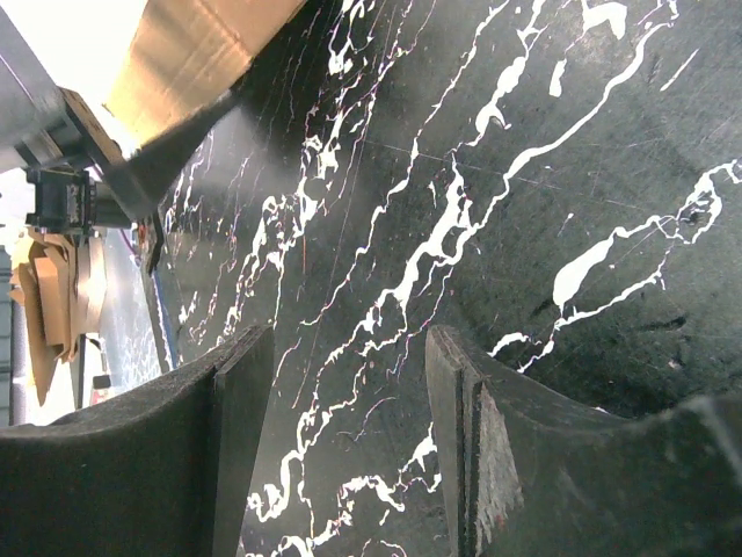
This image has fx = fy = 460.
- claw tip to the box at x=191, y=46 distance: 18 cm
